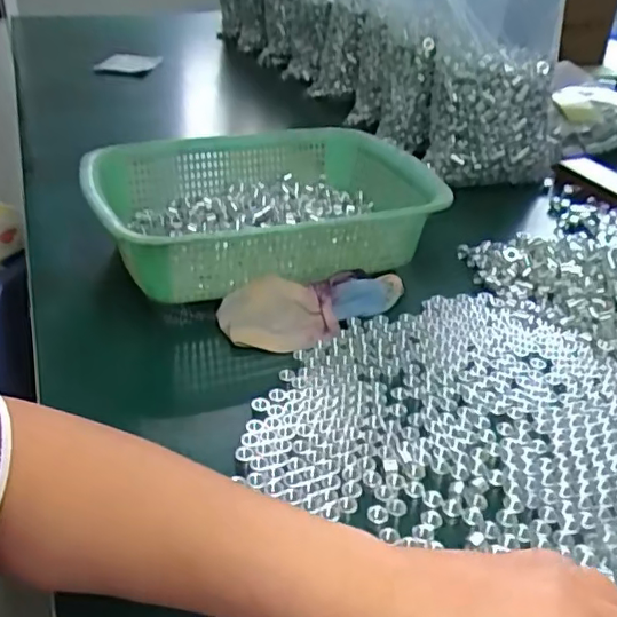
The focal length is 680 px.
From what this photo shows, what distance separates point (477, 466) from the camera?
423 mm

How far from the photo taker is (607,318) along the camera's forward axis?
0.550m

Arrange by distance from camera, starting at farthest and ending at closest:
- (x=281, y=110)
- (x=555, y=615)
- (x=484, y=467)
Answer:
(x=281, y=110), (x=484, y=467), (x=555, y=615)

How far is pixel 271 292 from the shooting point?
546mm

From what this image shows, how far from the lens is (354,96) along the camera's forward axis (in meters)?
1.080

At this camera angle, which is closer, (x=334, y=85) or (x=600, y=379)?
(x=600, y=379)

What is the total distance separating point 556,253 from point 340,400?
27.5 centimetres

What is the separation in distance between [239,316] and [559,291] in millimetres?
275

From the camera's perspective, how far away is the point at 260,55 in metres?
1.318

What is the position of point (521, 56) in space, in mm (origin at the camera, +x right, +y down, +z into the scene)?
(225, -267, 721)

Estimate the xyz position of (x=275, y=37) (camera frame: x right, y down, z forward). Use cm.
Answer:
(-6.4, -52.3, 131.4)

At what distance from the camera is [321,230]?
0.539 metres

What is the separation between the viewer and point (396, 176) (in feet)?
2.337

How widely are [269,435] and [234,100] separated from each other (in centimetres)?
100.3

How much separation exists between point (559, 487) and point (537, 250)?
27.9 cm

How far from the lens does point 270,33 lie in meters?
1.306

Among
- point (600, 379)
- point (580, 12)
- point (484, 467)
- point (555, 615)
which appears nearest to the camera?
point (555, 615)

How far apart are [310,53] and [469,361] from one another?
0.833 meters

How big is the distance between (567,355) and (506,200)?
12.25 inches

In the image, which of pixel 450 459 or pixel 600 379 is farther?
pixel 600 379

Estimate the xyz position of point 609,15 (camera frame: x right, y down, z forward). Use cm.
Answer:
(50.8, -49.4, 114.8)

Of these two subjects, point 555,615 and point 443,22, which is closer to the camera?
point 555,615

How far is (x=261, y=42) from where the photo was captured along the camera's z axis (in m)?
1.324
